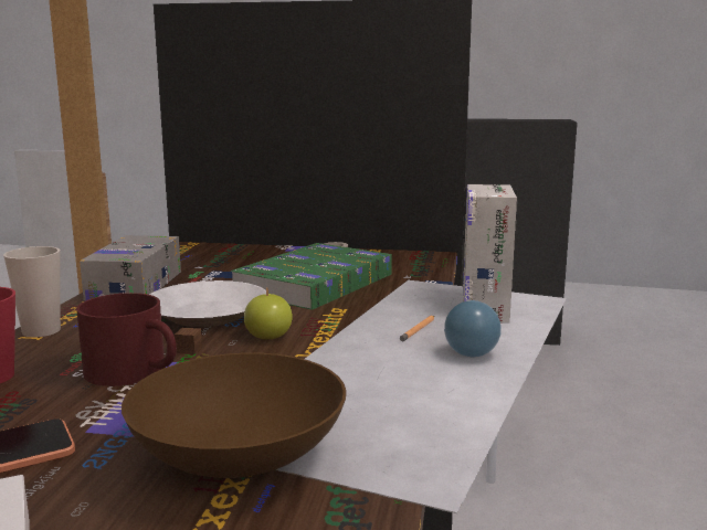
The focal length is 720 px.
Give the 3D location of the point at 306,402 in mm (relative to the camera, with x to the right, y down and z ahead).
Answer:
(-45, 131, 690)

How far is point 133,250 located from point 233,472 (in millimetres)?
638

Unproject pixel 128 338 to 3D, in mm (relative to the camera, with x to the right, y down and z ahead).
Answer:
(-241, 79, 777)

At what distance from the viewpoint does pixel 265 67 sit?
1342mm

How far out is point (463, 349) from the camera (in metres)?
0.838

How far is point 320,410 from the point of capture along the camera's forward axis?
0.669 meters

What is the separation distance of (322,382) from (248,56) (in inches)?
33.00

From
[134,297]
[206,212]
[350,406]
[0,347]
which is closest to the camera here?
[350,406]

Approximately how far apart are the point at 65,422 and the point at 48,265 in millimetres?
278

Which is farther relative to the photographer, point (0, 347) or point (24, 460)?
point (0, 347)

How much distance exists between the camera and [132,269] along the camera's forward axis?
3.469 feet

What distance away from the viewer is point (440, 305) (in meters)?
1.053

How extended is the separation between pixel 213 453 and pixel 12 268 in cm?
49.9

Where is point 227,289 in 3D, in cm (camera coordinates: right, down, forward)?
(-18.9, 3.7, 108.0)

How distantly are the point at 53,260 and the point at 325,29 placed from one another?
659 millimetres

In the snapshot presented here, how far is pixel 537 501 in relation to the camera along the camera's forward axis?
213.2 centimetres

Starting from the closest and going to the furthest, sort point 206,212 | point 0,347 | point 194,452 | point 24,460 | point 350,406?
point 194,452 < point 24,460 < point 350,406 < point 0,347 < point 206,212

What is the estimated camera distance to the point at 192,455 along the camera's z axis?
54.9 centimetres

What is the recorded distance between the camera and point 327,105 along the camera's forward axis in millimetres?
1340

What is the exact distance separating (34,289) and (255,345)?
0.287 meters

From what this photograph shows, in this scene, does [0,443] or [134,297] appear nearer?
[0,443]

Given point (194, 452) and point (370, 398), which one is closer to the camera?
point (194, 452)

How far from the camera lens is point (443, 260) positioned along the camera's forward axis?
1.312m
